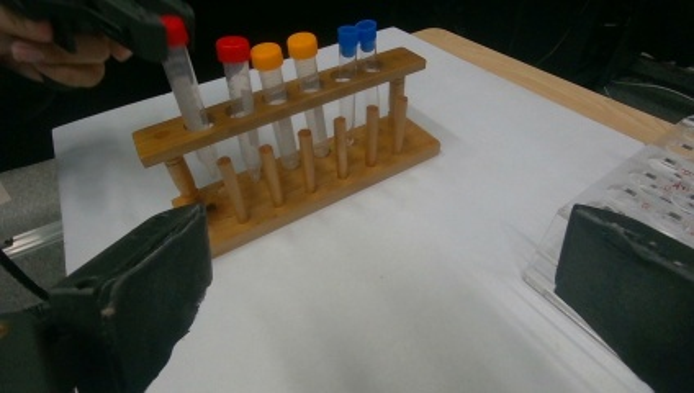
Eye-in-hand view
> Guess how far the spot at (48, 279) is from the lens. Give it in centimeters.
106.1cm or so.
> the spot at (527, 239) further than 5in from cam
Yes.
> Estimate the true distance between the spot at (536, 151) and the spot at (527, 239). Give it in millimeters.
~117mm
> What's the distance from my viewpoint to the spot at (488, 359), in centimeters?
It's roughly 21.1cm from the lens.
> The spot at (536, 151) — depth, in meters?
It's 0.348m away.
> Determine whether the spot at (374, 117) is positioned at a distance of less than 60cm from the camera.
Yes.
